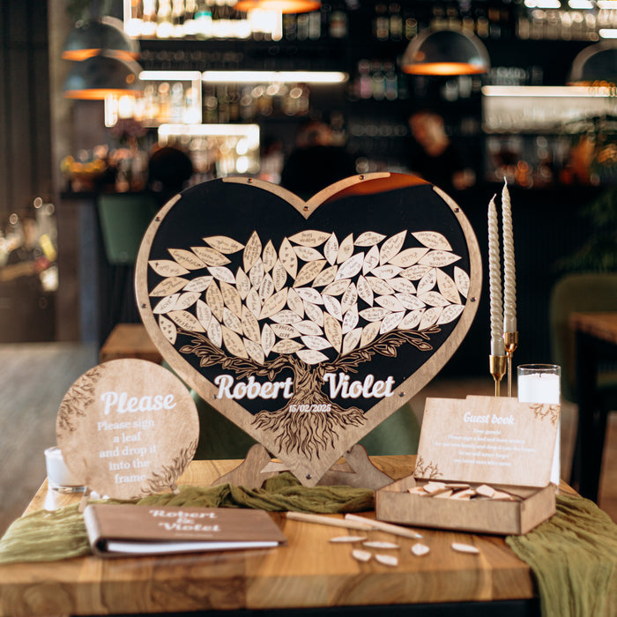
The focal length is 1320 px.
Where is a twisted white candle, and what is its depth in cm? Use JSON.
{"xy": [495, 282], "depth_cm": 175.4}
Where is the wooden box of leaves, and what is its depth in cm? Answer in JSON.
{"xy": [478, 467], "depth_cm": 167.3}
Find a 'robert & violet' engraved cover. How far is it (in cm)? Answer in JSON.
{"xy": [177, 529], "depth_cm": 155.0}
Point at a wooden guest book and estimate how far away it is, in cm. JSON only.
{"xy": [308, 306], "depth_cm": 176.6}
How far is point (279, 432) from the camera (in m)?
1.757
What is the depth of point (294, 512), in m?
1.694
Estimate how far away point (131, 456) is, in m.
1.690
